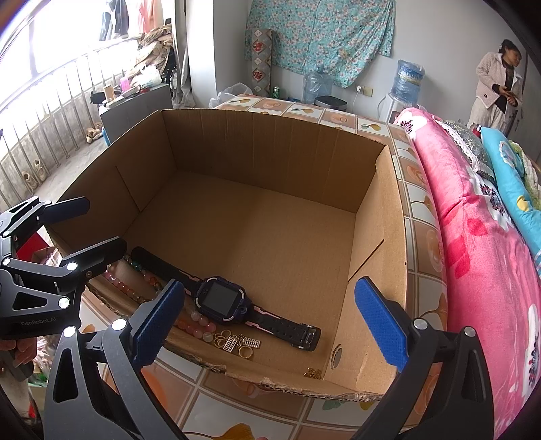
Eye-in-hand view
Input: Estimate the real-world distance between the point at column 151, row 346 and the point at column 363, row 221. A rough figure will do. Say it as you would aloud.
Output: Twenty-four centimetres
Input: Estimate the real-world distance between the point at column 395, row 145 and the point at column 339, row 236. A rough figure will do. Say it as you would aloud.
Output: Thirty-seven centimetres
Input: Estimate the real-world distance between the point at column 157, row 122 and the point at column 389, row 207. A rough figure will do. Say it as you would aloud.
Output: Thirty-two centimetres
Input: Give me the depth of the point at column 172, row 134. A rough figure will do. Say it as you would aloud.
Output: Twenty-nine centimetres
